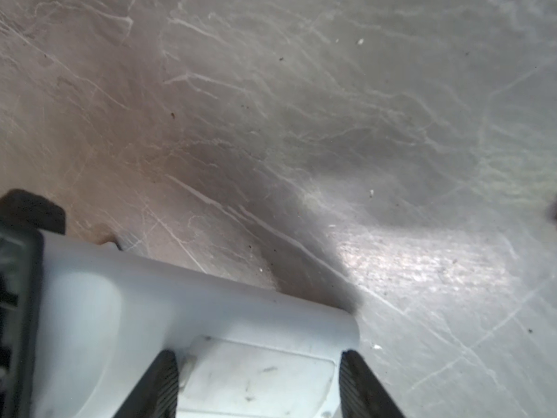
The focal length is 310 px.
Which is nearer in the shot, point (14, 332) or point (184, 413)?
point (14, 332)

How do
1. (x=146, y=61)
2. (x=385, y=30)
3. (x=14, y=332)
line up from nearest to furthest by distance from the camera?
(x=14, y=332), (x=385, y=30), (x=146, y=61)

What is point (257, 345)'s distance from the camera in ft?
0.364

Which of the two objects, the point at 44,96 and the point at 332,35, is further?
the point at 44,96

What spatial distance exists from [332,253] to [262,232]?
0.109ft

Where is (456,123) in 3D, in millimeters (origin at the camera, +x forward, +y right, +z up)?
(109, 61, 28)

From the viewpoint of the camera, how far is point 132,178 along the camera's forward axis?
16.2 centimetres

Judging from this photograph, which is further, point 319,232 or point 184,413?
point 319,232

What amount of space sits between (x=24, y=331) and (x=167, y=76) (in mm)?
104

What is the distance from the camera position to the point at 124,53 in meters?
0.138

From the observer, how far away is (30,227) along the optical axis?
0.073m

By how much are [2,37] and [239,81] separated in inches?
5.52

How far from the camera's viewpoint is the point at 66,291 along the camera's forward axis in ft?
0.268

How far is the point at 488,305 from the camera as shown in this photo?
0.128 metres

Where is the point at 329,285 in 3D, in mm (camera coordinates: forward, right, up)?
(147, 23, -32)

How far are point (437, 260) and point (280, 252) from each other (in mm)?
65

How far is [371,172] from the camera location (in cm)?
12.3

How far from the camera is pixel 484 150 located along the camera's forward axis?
10.9 centimetres

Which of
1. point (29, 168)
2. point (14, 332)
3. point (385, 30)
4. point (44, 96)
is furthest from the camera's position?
point (29, 168)

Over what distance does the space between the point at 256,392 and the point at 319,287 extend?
51 millimetres

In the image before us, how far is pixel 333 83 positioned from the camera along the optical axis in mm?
116

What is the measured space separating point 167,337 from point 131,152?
97 millimetres

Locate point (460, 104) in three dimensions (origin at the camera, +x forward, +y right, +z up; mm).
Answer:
(106, 61, 33)
